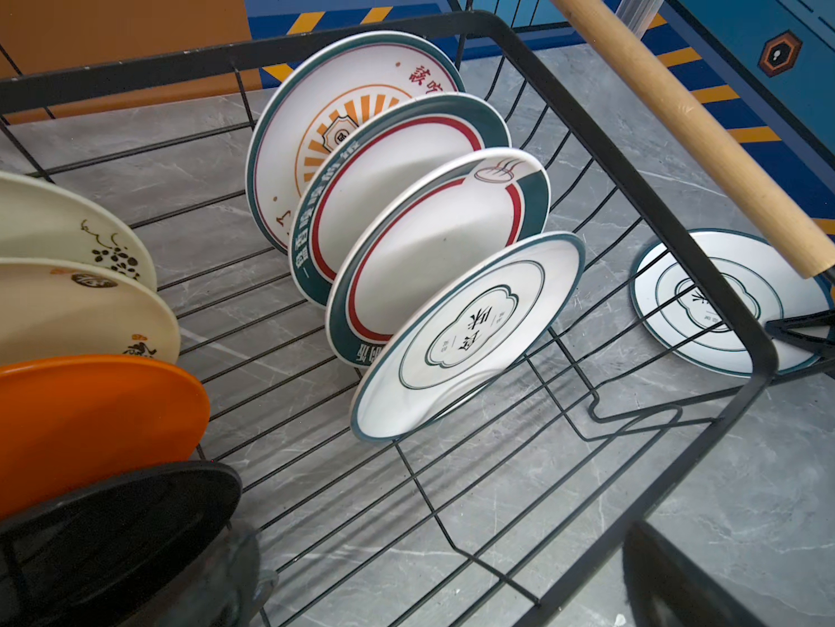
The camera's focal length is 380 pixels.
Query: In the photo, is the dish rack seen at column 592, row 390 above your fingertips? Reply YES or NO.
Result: YES
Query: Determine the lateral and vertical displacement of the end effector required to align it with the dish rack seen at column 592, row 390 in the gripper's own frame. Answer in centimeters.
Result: 14cm to the right and 11cm down
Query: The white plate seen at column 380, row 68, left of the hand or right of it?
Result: left
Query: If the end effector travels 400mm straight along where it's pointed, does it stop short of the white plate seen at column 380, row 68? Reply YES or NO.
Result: NO
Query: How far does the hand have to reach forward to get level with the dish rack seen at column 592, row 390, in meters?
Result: about 0.21m
